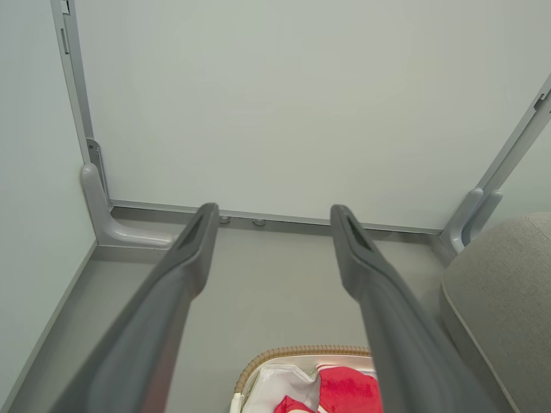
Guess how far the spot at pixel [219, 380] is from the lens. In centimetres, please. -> Around 48.0 cm.
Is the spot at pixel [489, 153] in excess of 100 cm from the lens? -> Nope.
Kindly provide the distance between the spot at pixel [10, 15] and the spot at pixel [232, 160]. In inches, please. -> Around 16.5 in.
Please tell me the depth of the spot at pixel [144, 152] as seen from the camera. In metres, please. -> Around 0.587 m.
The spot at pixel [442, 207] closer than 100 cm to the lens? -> Yep.
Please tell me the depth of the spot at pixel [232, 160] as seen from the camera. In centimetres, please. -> Around 62.3 cm.
